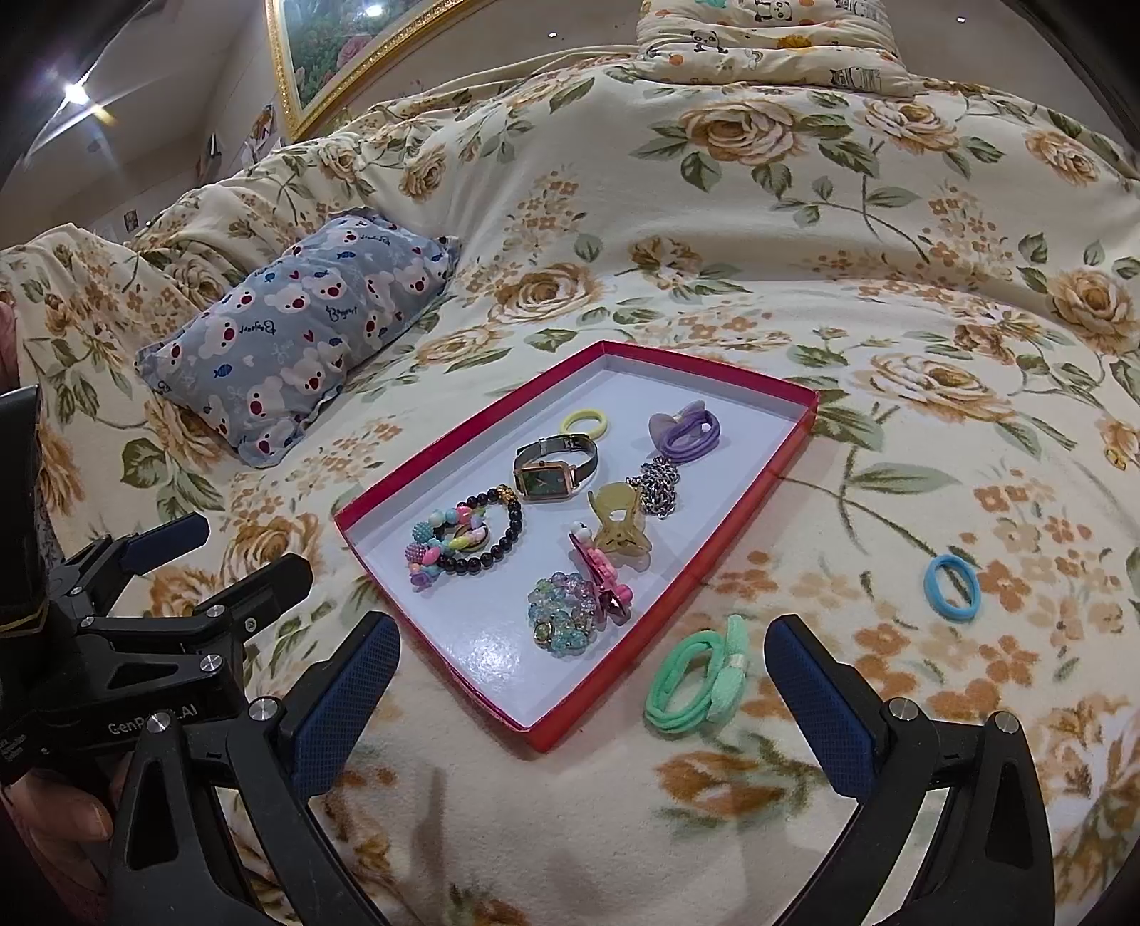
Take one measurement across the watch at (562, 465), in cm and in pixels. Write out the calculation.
Real size ≈ 5.4 cm
Edge pixels: (513, 470), (596, 463)
Apparent size = √((596 − 513)² + (470 − 463)²) = 83 px
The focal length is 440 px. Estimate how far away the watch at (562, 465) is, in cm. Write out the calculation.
Distance = focal length × real size ÷ apparent size = 440 × 5.4 ÷ 83 = 28.6 cm
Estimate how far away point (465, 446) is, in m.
0.335
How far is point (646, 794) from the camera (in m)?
0.126
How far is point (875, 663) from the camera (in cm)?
14.4
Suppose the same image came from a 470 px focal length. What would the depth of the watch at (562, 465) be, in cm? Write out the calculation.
Distance = focal length × real size ÷ apparent size = 470 × 5.4 ÷ 83 = 30.6 cm
